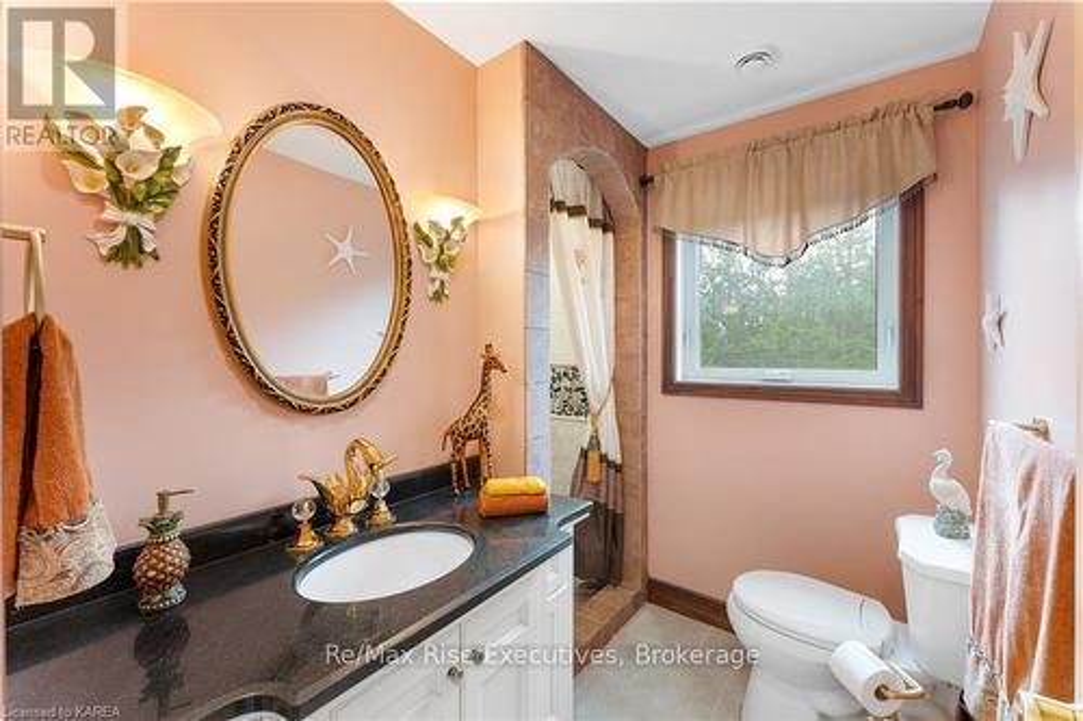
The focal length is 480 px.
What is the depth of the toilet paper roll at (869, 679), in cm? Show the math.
Endpoints: (837, 646), (897, 710)
Physical span: about 19.1 cm
Span in the image = sqrt((897 - 837)^2 + (710 - 646)^2) = 88 px
Distance from the camera = focal length * physical span / span in the image = 480 * 19.1 / 88 = 104.2 cm
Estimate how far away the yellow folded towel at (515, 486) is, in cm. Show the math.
Endpoints: (482, 487), (547, 485)
Physical span: about 18.4 cm
Span in the image = sqrt((547 - 482)^2 + (487 - 485)^2) = 65 px
Distance from the camera = focal length * physical span / span in the image = 480 * 18.4 / 65 = 135.9 cm
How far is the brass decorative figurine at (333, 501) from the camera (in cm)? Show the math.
Endpoints: (299, 477), (364, 478)
Physical span: about 16.1 cm
Span in the image = sqrt((364 - 299)^2 + (478 - 477)^2) = 65 px
Distance from the camera = focal length * physical span / span in the image = 480 * 16.1 / 65 = 118.9 cm
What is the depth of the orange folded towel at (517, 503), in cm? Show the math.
Endpoints: (477, 505), (548, 505)
Physical span: about 19.6 cm
Span in the image = 548 - 477 = 71 px
Distance from the camera = focal length * physical span / span in the image = 480 * 19.6 / 71 = 132.5 cm
